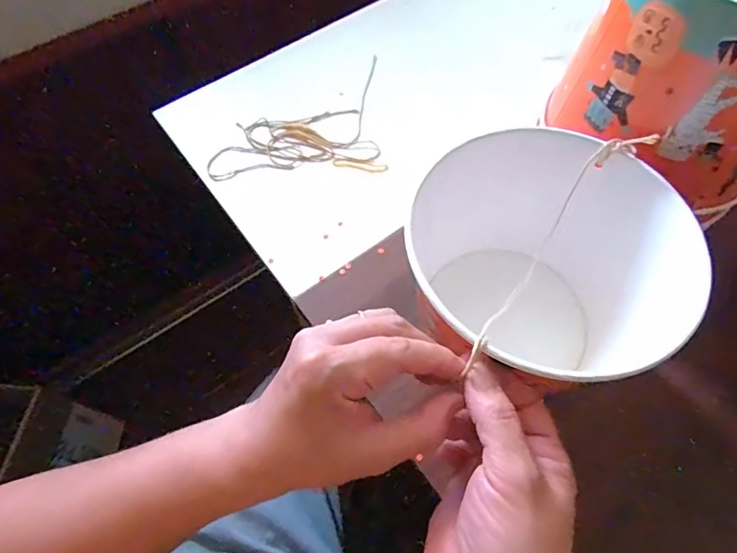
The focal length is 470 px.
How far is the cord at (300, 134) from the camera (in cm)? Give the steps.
Endpoints: (206, 164), (380, 148)
Real span ≈ 18.7 cm
Span in the image = √((380 - 206)² + (164 - 148)²) = 175 px
Depth = focal length · real span / span in the image = 470 · 18.7 / 175 = 50.2 cm
